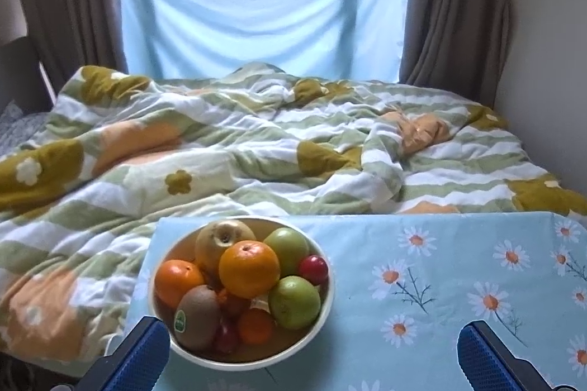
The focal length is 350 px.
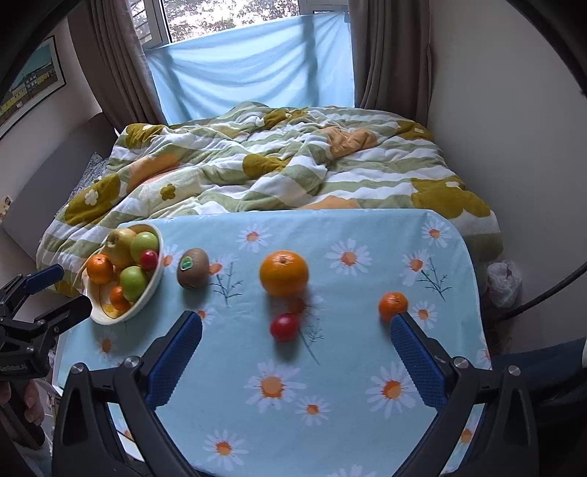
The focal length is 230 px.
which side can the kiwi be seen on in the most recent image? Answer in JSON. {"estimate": "left"}
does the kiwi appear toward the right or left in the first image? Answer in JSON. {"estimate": "left"}
